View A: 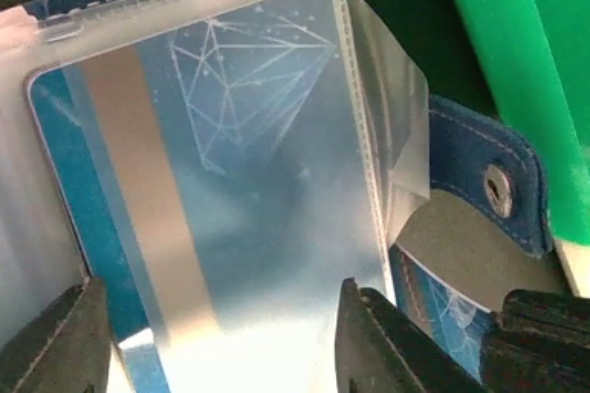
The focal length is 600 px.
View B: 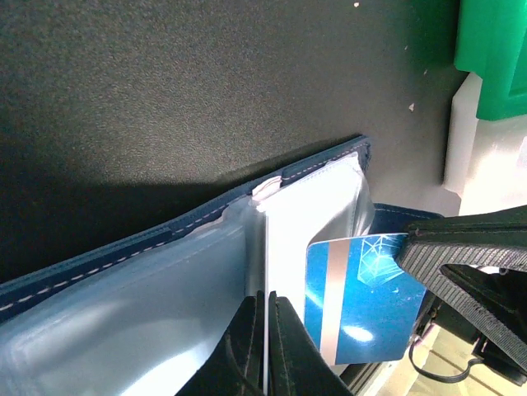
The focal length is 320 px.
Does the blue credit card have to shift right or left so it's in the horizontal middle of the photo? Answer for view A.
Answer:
right
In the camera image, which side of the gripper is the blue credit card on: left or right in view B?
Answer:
right
